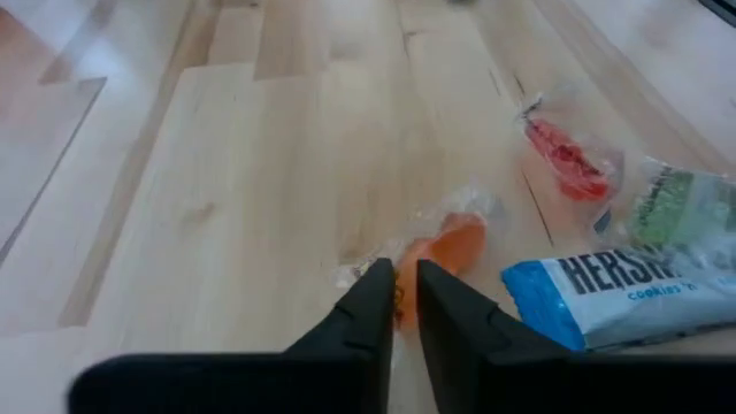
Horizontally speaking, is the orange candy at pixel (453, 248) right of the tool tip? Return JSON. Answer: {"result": true}
